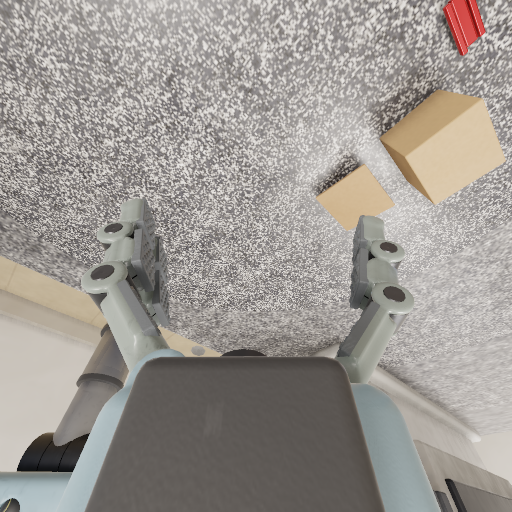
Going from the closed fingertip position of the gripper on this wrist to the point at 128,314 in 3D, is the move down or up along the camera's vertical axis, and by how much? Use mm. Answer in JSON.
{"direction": "down", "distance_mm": 34}

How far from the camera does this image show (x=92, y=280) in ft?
0.27

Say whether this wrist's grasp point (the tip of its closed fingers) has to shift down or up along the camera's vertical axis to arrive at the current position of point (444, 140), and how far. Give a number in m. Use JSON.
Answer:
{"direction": "up", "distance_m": 0.112}

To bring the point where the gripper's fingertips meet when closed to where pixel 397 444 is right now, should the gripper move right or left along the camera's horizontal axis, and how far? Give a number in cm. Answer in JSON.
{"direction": "right", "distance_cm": 2.6}

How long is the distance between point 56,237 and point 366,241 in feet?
1.80

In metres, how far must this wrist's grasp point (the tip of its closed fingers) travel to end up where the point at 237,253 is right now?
0.33

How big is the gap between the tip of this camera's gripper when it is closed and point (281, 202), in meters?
0.27

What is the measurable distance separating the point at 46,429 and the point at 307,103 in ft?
7.67

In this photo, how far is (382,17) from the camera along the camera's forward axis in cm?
25.9

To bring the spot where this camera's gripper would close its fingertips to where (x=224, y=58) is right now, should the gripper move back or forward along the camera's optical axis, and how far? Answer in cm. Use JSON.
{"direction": "forward", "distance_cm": 13.7}

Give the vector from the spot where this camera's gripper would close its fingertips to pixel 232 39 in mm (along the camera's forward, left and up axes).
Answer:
(127, 27, 230)

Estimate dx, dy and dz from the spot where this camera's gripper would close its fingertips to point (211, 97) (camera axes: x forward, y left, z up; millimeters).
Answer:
(163, 57, 188)

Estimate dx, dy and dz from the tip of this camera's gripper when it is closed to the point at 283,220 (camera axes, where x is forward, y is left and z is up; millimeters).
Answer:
(281, -49, 47)

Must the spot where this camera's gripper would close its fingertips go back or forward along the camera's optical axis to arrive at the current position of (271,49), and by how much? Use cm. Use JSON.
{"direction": "forward", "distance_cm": 13.2}

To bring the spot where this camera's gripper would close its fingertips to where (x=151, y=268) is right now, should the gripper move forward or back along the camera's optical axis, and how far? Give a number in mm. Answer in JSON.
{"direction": "back", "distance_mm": 37}

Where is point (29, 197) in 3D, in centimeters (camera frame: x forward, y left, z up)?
(40.1, 38.0, 9.8)

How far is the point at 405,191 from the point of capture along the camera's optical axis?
0.39m

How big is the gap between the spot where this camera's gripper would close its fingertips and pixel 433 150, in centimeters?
25.9

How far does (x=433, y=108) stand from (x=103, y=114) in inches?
16.47

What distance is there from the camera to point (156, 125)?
32.9 centimetres
